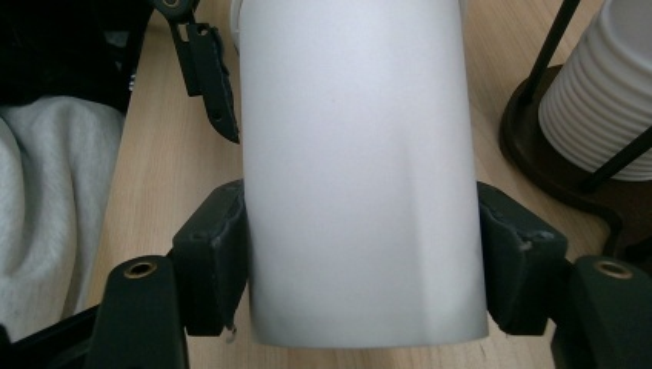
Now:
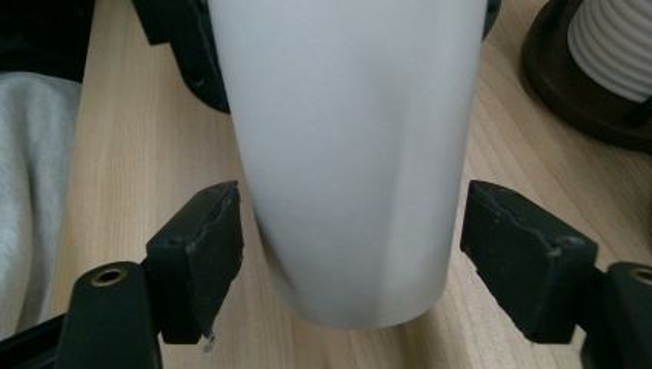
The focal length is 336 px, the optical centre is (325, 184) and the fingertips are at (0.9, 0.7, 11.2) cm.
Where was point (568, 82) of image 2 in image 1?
[535, 150]
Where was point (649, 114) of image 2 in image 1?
[598, 183]
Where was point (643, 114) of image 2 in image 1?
[593, 183]
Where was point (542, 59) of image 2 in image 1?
[516, 129]
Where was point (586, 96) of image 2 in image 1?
[550, 163]
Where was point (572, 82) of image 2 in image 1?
[539, 150]
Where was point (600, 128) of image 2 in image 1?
[560, 191]
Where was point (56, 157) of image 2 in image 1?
[92, 167]
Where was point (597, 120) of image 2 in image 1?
[557, 184]
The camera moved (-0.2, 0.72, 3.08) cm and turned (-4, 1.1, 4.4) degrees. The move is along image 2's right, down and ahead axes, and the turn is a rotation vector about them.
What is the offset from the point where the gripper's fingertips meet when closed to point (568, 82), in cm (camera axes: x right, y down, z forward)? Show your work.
In image 1: (535, 150)
Lens distortion: small
Without the rotation = (535, 150) rotated by (4, -1.1, -4.4) degrees = (524, 111)
Parallax in x = 524 - 568 = -44 px
Pixels from centre = 524 - 325 = 199 px
Depth = (focal length * move right - pixels from centre * move ahead) / parallax = (336 * (-0.2) - 199 * 3.08) / (-44) = (-67.2 - 612.92) / (-44) = -680.12 / (-44) = 15.5 cm
Right of the camera: about 11.4 cm
Down from the camera: about -4.8 cm
From the fingertips = (right, down, depth) - fingertips = (11.4, -4.8, 15.5) - (0.9, 0.7, 11.2) = (10.5, -5.5, 4.3) cm
Between the fingers? no
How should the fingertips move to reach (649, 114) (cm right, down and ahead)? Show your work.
In image 1: (598, 183)
Lens distortion: small
Without the rotation = (598, 183) rotated by (4, -1.1, -4.4) degrees = (587, 139)
Parallax in x = 587 - 649 = -62 px
Pixels from centre = 587 - 325 = 262 px
Depth = (focal length * move right - pixels from centre * move ahead) / parallax = (336 * (-0.2) - 262 * 3.08) / (-62) = (-67.2 - 806.96) / (-62) = -874.16 / (-62) = 14.1 cm
Right of the camera = (x - centre x) * depth / focal length = (649 - 325) * 14.1 / 336 = 13.6 cm
Down from the camera = (y - centre y) * depth / focal length = (114 - 184) * 14.1 / 336 = -2.9 cm
From the fingertips = (right, down, depth) - fingertips = (13.6, -2.9, 14.1) - (0.9, 0.7, 11.2) = (12.7, -3.6, 2.9) cm
Between the fingers? no
